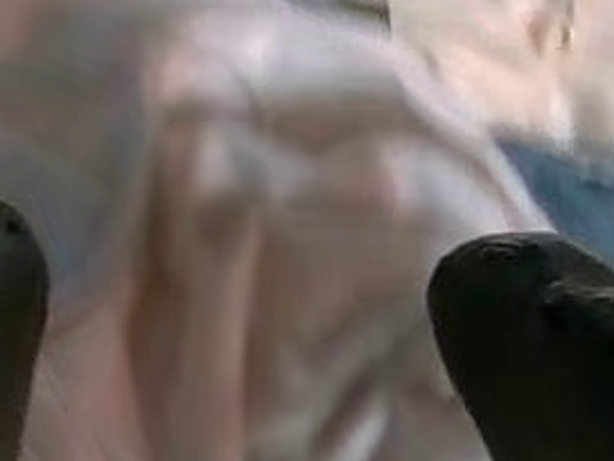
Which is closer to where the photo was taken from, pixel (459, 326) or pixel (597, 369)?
pixel (597, 369)
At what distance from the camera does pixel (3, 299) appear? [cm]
8.1
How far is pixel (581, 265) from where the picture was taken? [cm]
9.1
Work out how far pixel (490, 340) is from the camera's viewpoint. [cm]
9.5
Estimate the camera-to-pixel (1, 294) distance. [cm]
8.1
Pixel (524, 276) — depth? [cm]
9.0
